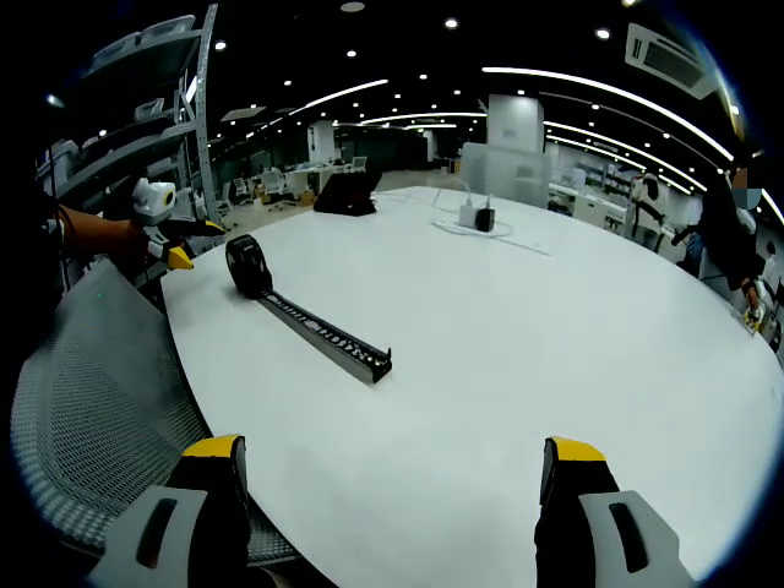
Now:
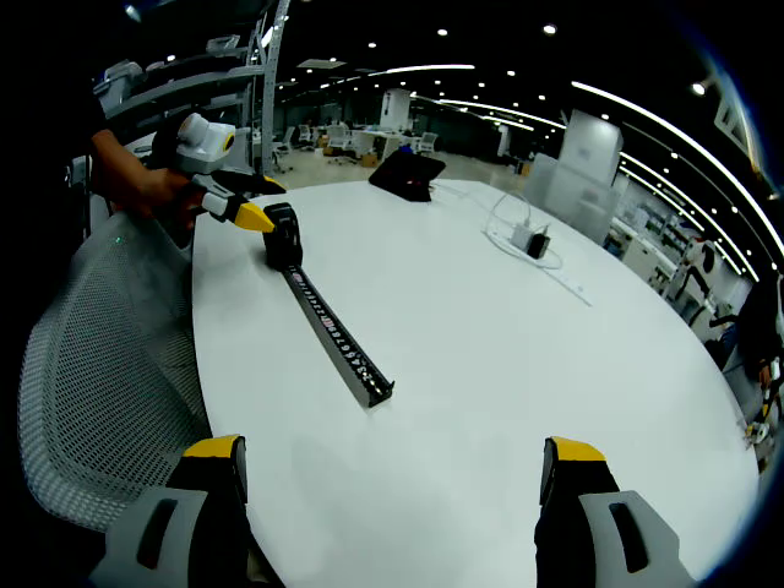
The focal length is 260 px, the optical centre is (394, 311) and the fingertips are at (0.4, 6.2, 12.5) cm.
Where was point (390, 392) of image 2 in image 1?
[389, 363]
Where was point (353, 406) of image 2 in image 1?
[355, 385]
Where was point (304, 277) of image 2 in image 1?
[278, 296]
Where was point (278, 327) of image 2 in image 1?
[264, 342]
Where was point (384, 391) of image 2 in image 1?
[384, 362]
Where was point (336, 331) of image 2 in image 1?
[322, 329]
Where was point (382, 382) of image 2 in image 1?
[379, 355]
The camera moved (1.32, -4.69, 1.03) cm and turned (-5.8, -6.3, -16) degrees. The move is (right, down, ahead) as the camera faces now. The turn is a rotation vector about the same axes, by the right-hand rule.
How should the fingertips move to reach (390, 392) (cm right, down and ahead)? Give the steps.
Match in image 1: (389, 363)
Lens distortion: small
Without the rotation = (389, 363) rotated by (5.8, 6.3, 16) degrees = (407, 337)
Parallax in y = 337 - 392 = -55 px
Pixels from centre = 337 - 311 = 26 px
Depth = (focal length · move down - pixels from centre · move ahead) / parallax = (260 · (-4.69) - 26 · 1.03) / (-55) = (-1219.4 - 26.78) / (-55) = -1246.18 / (-55) = 22.7 cm
Right of the camera ≈ -0.4 cm
Down from the camera ≈ 7.3 cm
From the fingertips = (right, down, depth) - fingertips = (-0.4, 7.3, 22.7) - (0.4, 6.2, 12.5) = (-0.8, 1.1, 10.2) cm
Between the fingers? no
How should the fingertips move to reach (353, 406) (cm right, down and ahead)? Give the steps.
Match in image 1: (355, 385)
Lens distortion: small
Without the rotation = (355, 385) rotated by (5.8, 6.3, 16) degrees = (369, 348)
Parallax in y = 348 - 406 = -58 px
Pixels from centre = 348 - 311 = 37 px
Depth = (focal length · move down - pixels from centre · move ahead) / parallax = (260 · (-4.69) - 37 · 1.03) / (-58) = (-1219.4 - 38.11) / (-58) = -1257.51 / (-58) = 21.7 cm
Right of the camera ≈ -3.6 cm
Down from the camera ≈ 8.4 cm
From the fingertips = (right, down, depth) - fingertips = (-3.6, 8.4, 21.7) - (0.4, 6.2, 12.5) = (-4.0, 2.2, 9.2) cm
Between the fingers? no
